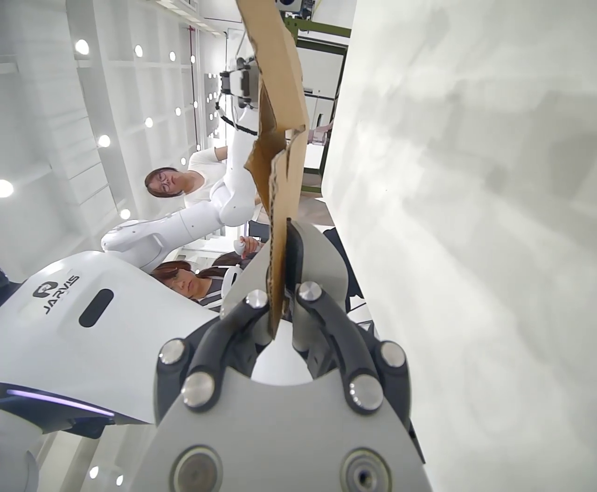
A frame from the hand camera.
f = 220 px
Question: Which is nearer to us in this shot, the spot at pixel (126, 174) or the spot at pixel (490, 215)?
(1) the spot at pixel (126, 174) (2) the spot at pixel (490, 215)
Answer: 2

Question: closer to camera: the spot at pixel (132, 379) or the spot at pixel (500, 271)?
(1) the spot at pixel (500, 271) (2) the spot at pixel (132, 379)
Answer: 1

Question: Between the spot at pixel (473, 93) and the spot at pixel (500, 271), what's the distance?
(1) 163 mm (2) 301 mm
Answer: 1

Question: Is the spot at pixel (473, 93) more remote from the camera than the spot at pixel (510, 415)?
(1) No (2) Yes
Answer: 2

